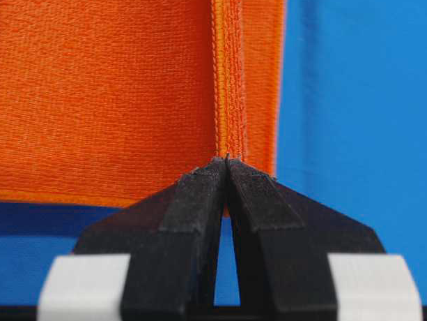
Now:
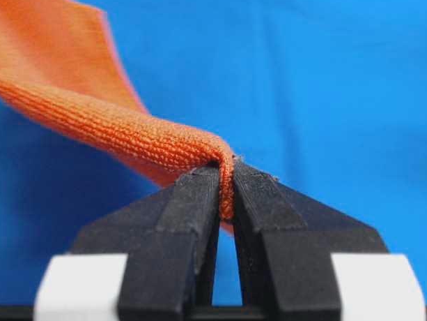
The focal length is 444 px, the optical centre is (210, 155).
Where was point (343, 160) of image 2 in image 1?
out of view
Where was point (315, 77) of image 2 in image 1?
out of view
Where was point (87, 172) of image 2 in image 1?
out of view
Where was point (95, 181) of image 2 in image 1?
out of view
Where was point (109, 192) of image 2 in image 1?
out of view
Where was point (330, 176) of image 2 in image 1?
out of view
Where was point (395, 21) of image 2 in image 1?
out of view
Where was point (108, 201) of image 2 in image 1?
out of view
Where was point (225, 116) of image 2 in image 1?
out of view
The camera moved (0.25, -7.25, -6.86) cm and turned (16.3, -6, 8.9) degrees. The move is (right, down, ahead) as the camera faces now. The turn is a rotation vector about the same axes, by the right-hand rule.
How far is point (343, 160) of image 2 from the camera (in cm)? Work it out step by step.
Match in image 1: out of view, so can't triangulate
Depth by eye ~ 34.8 cm
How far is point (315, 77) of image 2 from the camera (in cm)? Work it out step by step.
Match in image 1: out of view, so can't triangulate
Depth by eye ~ 38.5 cm
